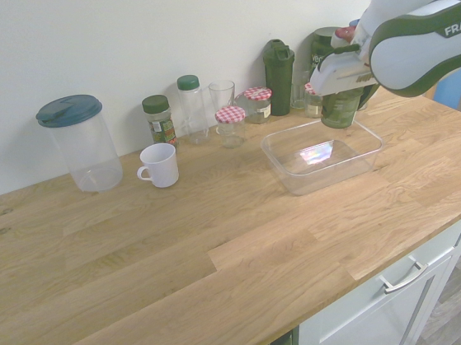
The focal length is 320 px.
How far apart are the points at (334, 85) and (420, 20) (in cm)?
22.4
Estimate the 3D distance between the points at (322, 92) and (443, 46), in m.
0.251
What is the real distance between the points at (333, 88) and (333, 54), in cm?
7.5
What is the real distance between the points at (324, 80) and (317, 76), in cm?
2.0
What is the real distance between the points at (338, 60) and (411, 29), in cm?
17.5
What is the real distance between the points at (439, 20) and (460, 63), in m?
0.052
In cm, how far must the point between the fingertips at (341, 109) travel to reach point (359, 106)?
3.8
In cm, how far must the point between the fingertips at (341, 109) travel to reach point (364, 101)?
4.8
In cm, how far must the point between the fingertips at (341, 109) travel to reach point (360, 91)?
5.3
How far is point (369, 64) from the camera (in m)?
0.551
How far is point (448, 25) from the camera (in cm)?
33.5
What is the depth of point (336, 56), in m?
0.533
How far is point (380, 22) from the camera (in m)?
0.479
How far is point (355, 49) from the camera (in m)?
0.533
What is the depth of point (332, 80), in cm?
56.3
